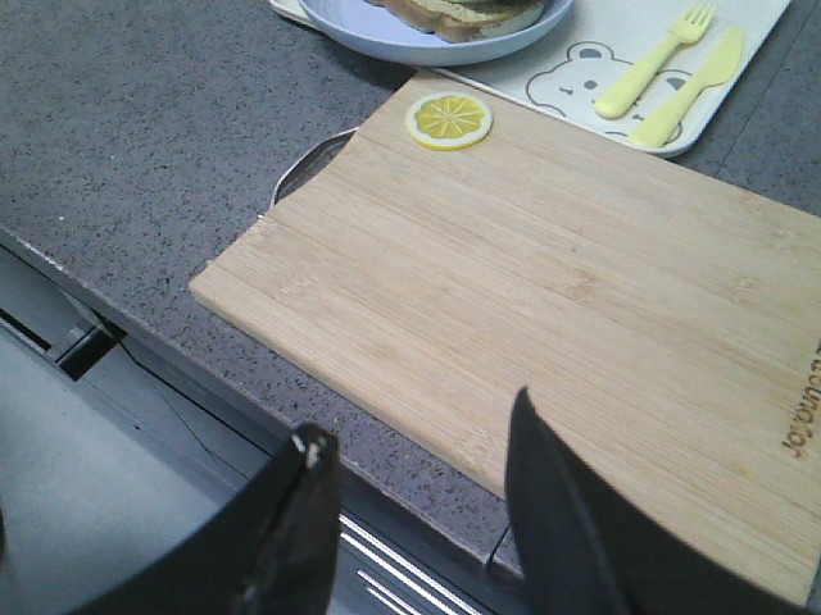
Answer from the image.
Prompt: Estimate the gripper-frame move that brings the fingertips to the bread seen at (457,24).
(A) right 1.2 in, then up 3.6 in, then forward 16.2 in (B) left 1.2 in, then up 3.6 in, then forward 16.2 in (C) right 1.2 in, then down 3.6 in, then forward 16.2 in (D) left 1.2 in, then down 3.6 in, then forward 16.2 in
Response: (A)

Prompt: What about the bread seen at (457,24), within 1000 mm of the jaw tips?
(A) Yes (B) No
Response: (A)

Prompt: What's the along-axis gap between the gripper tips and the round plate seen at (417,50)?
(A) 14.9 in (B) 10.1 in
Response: (A)

